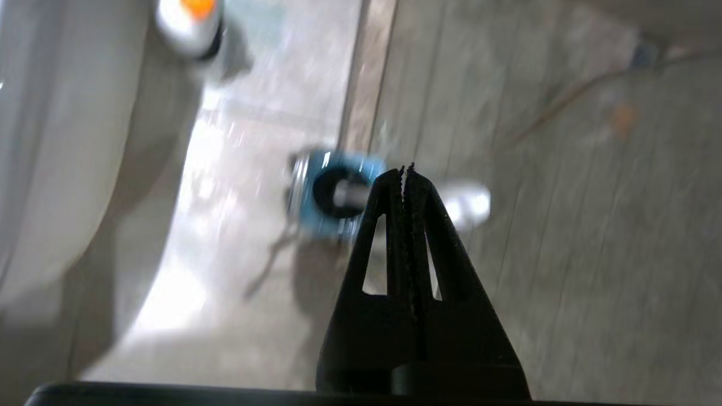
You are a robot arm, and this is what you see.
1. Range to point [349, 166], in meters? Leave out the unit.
0.489
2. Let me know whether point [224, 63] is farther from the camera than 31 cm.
yes
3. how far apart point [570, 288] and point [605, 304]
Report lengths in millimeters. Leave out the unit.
112
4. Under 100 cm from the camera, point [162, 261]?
yes
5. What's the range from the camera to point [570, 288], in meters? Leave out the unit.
0.806
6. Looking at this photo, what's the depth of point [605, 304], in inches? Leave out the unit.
33.0
